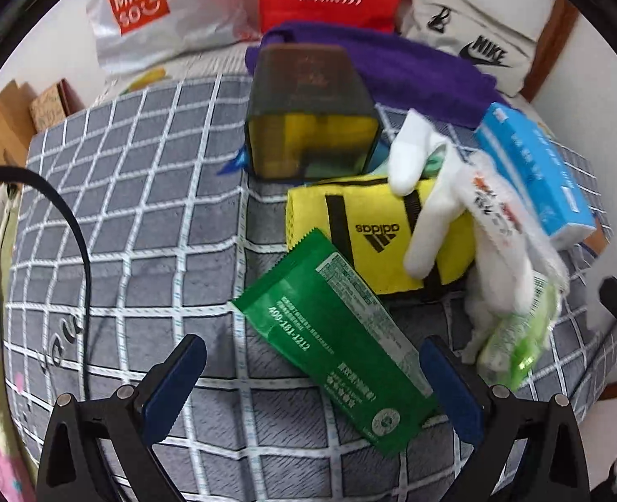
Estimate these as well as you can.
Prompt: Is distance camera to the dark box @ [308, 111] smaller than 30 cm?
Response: Yep.

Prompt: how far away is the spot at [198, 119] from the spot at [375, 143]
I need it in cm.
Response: 16.0 cm.

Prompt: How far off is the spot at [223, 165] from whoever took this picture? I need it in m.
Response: 0.177 m.

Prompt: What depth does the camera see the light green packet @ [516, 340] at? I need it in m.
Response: 0.094 m.

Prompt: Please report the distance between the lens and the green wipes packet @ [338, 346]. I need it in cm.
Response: 11.7 cm.

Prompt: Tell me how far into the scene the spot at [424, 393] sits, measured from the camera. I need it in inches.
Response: 4.6 in.

